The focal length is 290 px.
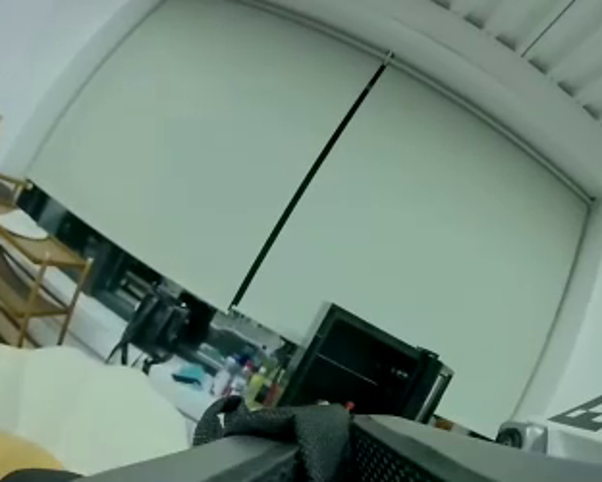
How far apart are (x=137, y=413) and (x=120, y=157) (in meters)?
1.393

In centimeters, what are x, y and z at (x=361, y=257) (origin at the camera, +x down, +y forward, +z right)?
(8.0, 143.1, 30.2)

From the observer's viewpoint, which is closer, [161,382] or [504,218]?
[161,382]

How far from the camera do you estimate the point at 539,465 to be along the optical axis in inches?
2.00

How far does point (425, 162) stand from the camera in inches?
59.86

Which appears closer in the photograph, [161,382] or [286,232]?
[161,382]

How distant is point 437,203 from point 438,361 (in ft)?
3.173

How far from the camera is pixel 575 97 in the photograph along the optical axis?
1270mm

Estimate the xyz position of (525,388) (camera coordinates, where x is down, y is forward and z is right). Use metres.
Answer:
(0.847, 1.261, 1.296)

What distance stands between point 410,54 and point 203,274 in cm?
173.3

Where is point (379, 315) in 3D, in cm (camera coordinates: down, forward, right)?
(36.8, 137.6, 38.5)

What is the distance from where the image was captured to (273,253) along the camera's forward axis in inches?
57.02

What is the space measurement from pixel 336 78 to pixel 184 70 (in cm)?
93.0

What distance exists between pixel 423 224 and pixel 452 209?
0.667ft

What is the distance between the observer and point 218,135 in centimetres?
157.6

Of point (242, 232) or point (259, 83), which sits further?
point (259, 83)

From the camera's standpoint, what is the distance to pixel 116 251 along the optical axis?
157.2 cm

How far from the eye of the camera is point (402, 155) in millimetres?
1531

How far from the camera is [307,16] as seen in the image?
1.709 m

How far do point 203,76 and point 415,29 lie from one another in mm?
1262

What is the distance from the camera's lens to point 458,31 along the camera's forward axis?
139.7 cm
